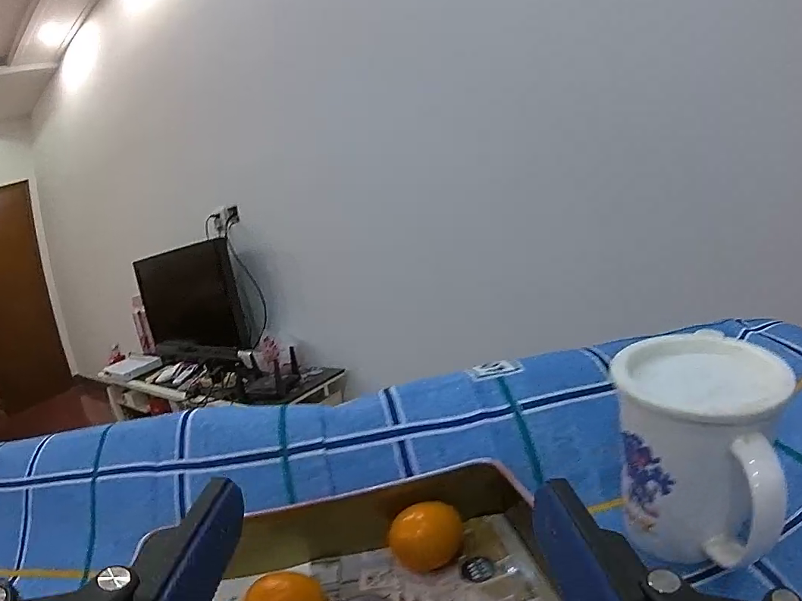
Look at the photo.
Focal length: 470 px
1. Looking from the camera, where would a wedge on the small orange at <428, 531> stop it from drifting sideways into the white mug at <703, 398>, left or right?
Right.
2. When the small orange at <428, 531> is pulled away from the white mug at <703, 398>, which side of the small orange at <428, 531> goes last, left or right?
Right.
